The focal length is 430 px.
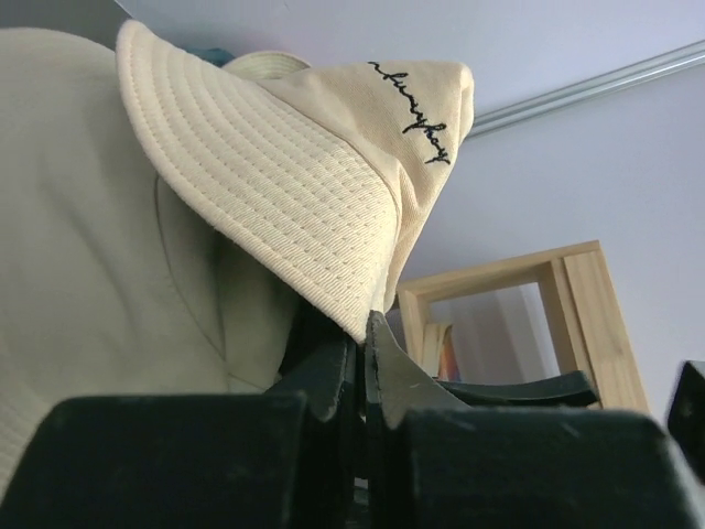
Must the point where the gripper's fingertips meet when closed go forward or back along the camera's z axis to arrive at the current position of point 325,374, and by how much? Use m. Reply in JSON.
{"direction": "back", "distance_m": 0.060}

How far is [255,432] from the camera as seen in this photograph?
3.3cm

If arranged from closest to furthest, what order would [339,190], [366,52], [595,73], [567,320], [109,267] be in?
[339,190], [109,267], [567,320], [366,52], [595,73]

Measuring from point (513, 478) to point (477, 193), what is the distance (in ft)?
3.001

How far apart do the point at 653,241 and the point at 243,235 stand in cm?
88.7

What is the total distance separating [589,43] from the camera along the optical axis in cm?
73.9

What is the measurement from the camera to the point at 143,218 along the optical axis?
0.158 metres

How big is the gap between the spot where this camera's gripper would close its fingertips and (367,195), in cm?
4.3

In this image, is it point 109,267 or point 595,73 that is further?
point 595,73

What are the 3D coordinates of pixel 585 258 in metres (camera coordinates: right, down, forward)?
(0.300, -0.009, 0.564)

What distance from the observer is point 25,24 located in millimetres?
381

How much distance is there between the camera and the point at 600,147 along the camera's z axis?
0.840 metres

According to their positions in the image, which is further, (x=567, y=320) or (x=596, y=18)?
(x=596, y=18)

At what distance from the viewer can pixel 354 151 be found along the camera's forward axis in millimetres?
145

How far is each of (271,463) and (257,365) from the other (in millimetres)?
139

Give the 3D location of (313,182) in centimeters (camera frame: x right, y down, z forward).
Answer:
(-1.3, -2.5, 12.9)

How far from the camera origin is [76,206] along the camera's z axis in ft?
0.507

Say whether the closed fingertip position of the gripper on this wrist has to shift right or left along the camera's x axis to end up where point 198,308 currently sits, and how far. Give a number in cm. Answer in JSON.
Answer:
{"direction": "left", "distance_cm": 6.0}

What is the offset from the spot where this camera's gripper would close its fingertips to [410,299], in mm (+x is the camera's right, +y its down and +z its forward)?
(80, 34, 520)

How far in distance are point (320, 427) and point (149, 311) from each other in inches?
5.23

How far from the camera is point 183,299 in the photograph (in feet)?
0.520

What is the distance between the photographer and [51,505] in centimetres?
3.0

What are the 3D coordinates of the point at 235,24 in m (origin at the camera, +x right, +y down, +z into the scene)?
(-0.165, -0.323, 0.572)

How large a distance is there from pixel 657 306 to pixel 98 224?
0.883m

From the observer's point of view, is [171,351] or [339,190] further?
[171,351]

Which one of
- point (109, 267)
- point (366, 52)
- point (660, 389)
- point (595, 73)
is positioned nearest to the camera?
point (109, 267)

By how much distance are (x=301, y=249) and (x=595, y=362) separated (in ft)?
1.763
